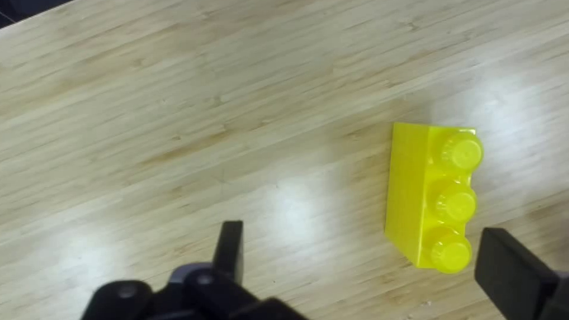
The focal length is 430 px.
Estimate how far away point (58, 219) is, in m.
0.36
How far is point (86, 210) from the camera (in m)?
0.36
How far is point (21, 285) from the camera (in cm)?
37.1
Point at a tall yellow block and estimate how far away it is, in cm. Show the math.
Location: (436, 153)
Edge pixels: (426, 267), (439, 126)
Apparent span = √((439 - 426)² + (267 - 126)²) = 142 px
Actual span ≈ 9.4 cm
Depth = focal length × actual span / apparent span = 430 × 9.4 / 142 = 28.5 cm
